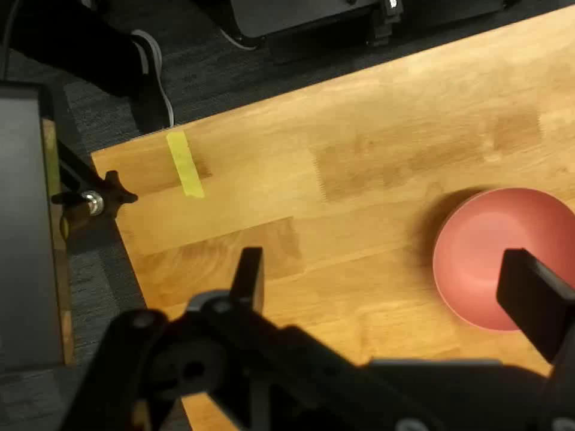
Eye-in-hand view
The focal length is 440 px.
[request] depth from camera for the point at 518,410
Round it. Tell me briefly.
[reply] Looks like 8cm.
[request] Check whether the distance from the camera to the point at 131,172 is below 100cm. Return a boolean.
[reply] True
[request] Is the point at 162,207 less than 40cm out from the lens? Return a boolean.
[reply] False
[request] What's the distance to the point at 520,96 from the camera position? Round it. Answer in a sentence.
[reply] The point at 520,96 sits about 51cm away.
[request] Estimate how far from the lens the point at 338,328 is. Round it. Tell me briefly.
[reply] Looks like 59cm.
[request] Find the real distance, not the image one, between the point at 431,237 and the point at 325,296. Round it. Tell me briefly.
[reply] Just about 16cm.
